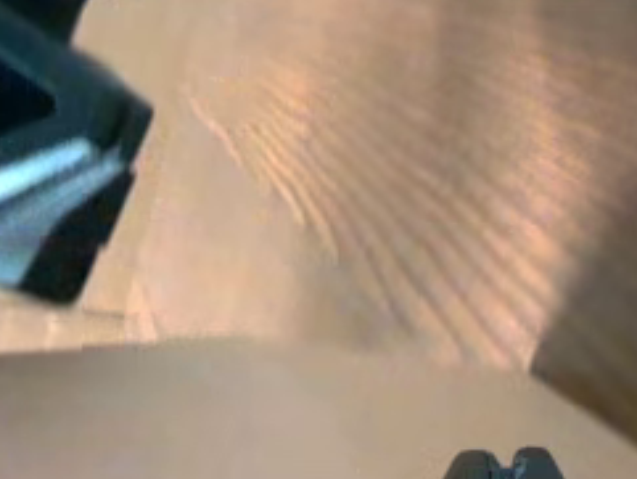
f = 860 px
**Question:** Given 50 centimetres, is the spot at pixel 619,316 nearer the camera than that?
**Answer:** Yep.

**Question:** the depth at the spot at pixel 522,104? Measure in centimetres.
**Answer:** 31.7

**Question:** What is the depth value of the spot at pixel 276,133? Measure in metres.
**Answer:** 0.591

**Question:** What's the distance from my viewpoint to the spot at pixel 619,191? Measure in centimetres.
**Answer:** 25.8

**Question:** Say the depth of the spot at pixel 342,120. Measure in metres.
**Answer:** 0.487

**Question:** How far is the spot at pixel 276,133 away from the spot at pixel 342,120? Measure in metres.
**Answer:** 0.112

